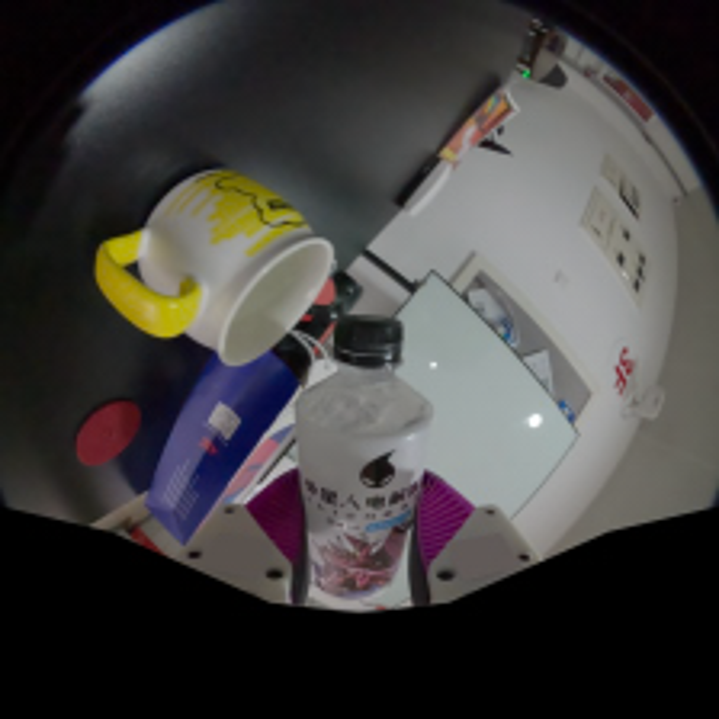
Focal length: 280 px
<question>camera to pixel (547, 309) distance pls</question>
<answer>1.162 m</answer>
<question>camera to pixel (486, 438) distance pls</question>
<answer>0.824 m</answer>
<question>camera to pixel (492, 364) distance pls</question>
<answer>0.795 m</answer>
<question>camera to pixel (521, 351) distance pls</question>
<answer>1.162 m</answer>
